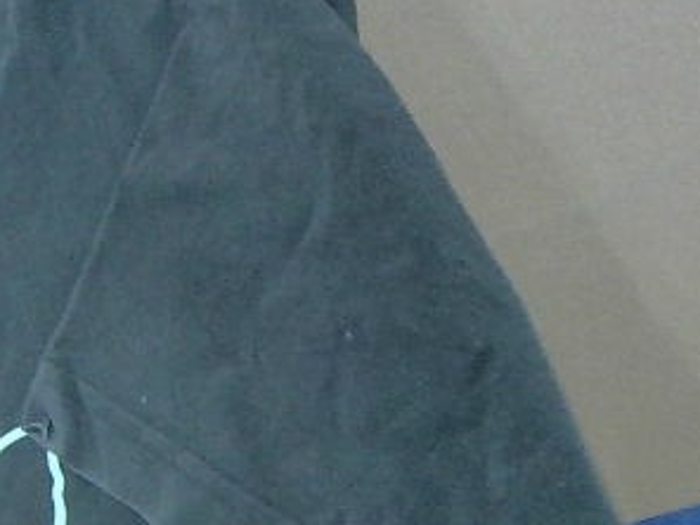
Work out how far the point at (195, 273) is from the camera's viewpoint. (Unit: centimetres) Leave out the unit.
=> 31.3
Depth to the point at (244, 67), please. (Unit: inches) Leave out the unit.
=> 12.0
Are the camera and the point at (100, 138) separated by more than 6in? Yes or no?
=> Yes
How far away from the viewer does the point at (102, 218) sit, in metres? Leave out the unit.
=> 0.333
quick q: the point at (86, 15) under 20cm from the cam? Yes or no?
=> No
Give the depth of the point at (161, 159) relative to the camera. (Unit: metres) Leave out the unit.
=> 0.323
